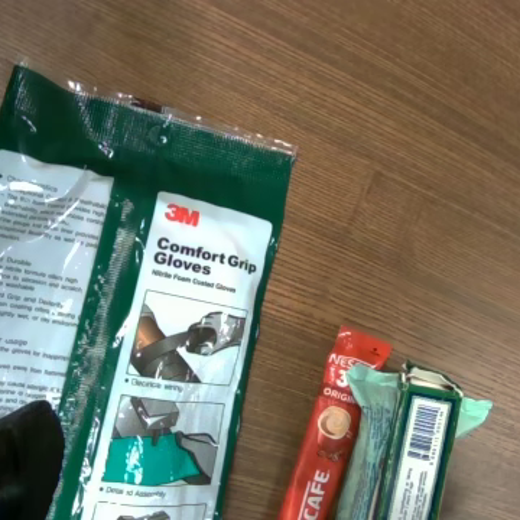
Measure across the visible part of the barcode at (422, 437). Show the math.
Real size: about 2.2 cm
Edge pixels: (418, 458), (428, 407)
Apparent size = sqrt((428 - 418)^2 + (458 - 407)^2) = 52 px
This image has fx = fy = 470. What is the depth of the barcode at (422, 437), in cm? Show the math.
Distance = focal length * real size / apparent size = 470 * 2.2 / 52 = 19.9 cm
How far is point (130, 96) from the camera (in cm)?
23.0
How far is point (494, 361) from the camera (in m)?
0.297
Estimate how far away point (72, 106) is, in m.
0.219
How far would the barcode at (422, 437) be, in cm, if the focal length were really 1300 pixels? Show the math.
Distance = focal length * real size / apparent size = 1300 * 2.2 / 52 = 55.0 cm
